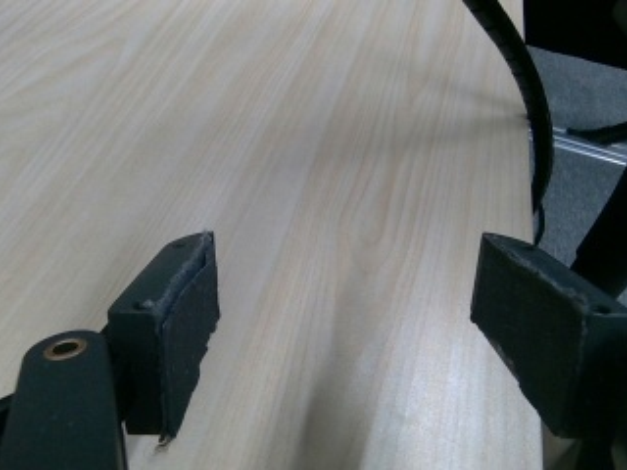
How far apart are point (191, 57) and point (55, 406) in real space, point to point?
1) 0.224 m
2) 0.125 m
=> 1
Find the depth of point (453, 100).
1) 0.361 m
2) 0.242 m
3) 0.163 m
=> 2
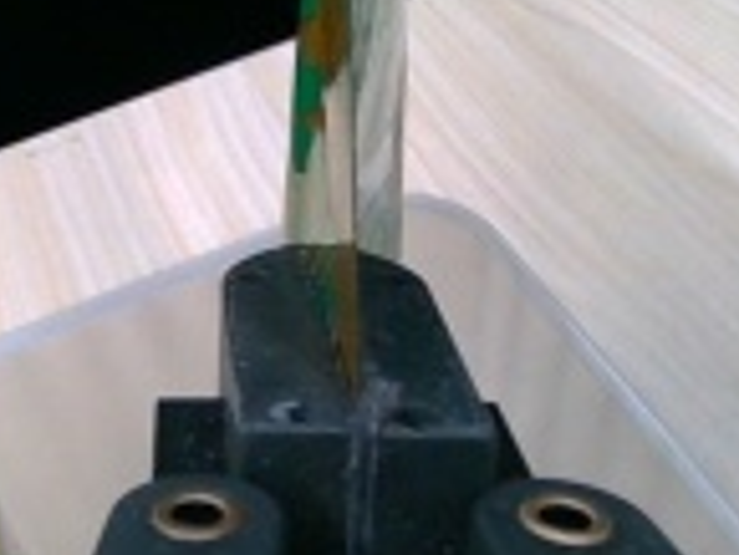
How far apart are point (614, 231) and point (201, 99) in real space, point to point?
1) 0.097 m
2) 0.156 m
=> 2
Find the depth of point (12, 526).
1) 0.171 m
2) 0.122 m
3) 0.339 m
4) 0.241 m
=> 4
